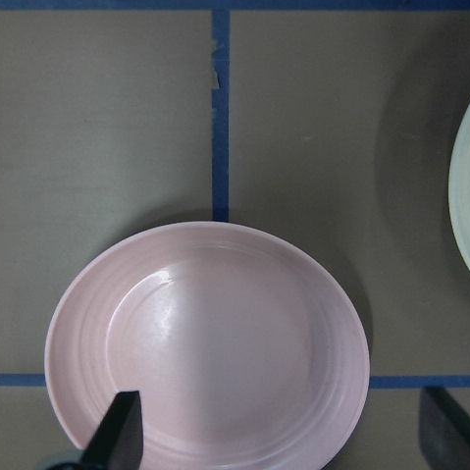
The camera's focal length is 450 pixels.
how far forward along the gripper's pointing direction is the pink plate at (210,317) relative to the finger tips
(Unit: cm)
Answer:
12.9
Lateral offset direction of the pink plate relative to the TCP: left or right?
Answer:
left
